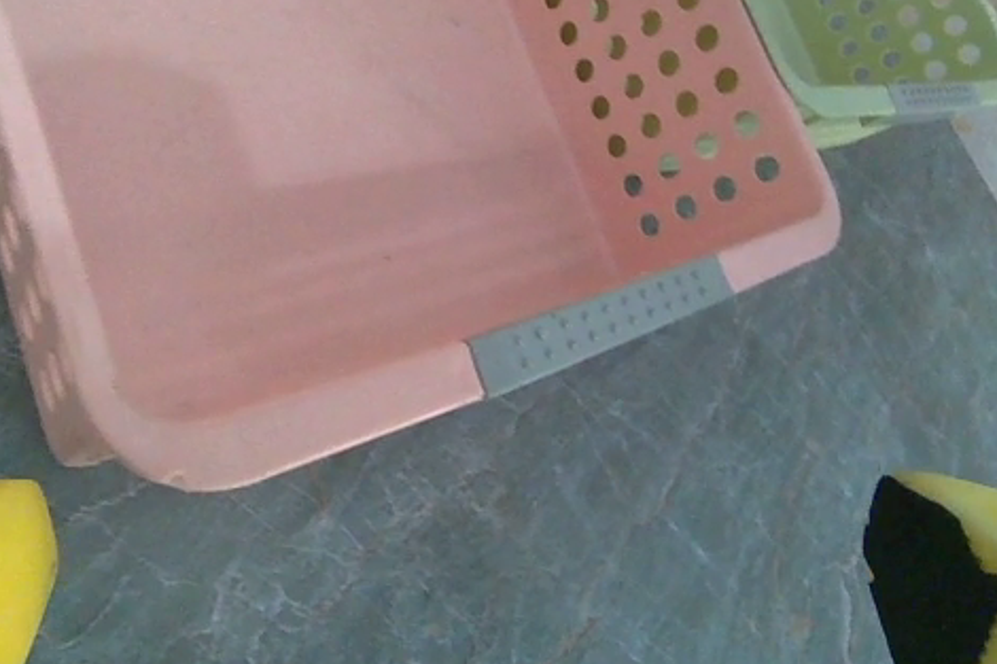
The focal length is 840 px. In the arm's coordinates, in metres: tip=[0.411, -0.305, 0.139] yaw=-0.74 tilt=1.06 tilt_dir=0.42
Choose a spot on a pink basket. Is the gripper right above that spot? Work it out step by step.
Pink basket: pixel (266, 81)
Going straight down, the gripper lands at: (144, 580)
Error right in the image ~ 0.012 m
Error up in the image ~ 0.134 m
Image right, in the arm's axes = (cos(yaw), sin(yaw)) = (cos(-0.74), sin(-0.74)) = (0.738, -0.674)
Image up, in the arm's axes = (-sin(yaw), cos(yaw)) = (0.674, 0.738)
Move = error right * image right + error up * image up = 0.012 * (0.738, -0.674) + 0.134 * (0.674, 0.738) = (0.099, 0.091) m
Goal = tip + move = (0.411, -0.305) + (0.099, 0.091) = (0.510, -0.214) m
Length of the move = sqrt(0.099**2 + 0.091**2) = 0.134 m
Lined up (within 0.02 m)? 0.134 >= 0.02, so no
